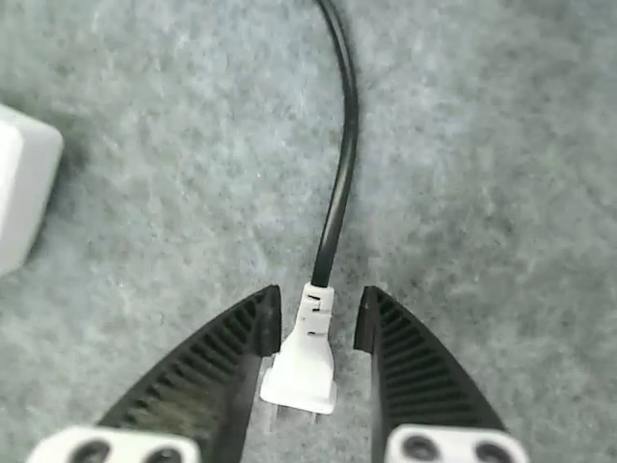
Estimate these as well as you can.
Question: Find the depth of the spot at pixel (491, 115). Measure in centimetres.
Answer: Approximately 14.0 centimetres.

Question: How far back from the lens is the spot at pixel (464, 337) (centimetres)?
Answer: Roughly 14.7 centimetres from the viewpoint.

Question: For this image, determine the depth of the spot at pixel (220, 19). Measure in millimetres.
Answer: Somewhere near 136 millimetres.

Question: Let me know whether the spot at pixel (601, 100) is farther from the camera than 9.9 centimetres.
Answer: Yes.

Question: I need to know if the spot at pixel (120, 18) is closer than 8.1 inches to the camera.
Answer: Yes.

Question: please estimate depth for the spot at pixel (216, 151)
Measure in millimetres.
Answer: Depth: 140 millimetres.

